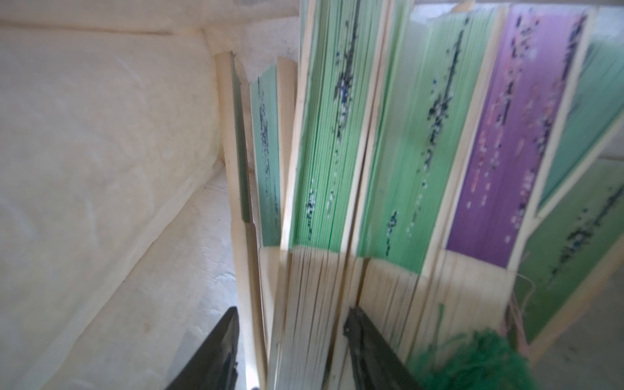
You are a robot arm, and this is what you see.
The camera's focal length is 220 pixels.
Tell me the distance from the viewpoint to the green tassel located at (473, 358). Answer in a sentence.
The camera is 0.08 m from the green tassel located at (473, 358).
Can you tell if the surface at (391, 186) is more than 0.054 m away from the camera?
yes
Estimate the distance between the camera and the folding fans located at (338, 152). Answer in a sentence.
I'd estimate 0.09 m.
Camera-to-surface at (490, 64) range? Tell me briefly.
Estimated at 0.07 m.
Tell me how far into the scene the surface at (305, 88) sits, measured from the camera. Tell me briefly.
0.08 m or so.
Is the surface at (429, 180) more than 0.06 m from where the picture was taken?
yes
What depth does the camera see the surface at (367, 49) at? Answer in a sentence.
The camera is 0.08 m from the surface at (367, 49).
